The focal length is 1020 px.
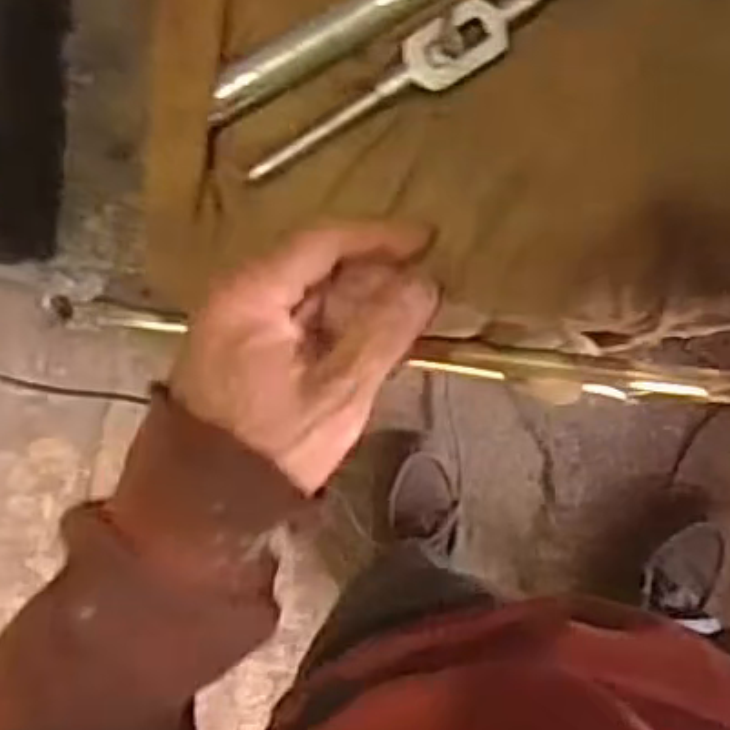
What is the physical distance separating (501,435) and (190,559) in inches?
38.71

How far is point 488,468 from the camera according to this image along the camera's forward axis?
4.267 ft

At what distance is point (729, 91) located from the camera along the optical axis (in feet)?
1.261

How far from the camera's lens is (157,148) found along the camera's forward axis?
1.475 feet

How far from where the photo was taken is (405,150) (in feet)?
1.504

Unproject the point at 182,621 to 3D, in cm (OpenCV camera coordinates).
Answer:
(-6.2, 8.8, 35.4)

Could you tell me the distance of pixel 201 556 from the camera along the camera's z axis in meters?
0.352

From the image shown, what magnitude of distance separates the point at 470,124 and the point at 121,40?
0.167 metres

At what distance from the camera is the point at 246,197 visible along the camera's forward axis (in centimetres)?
46.4

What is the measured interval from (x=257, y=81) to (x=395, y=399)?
0.865 meters

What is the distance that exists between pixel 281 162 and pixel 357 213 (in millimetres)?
42

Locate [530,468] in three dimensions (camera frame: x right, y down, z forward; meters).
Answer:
(0.215, 0.134, 1.303)

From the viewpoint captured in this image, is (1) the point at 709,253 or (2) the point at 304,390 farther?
(1) the point at 709,253

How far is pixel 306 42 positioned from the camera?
45.5 centimetres

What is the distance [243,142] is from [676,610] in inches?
37.76

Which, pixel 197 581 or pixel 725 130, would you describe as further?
pixel 725 130

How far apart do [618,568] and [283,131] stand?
0.961m

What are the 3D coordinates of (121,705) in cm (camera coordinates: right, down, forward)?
(-8.5, 12.0, 36.5)

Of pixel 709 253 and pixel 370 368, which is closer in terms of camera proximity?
pixel 370 368

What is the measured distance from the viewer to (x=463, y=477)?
4.255 ft

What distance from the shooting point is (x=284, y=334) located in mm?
366
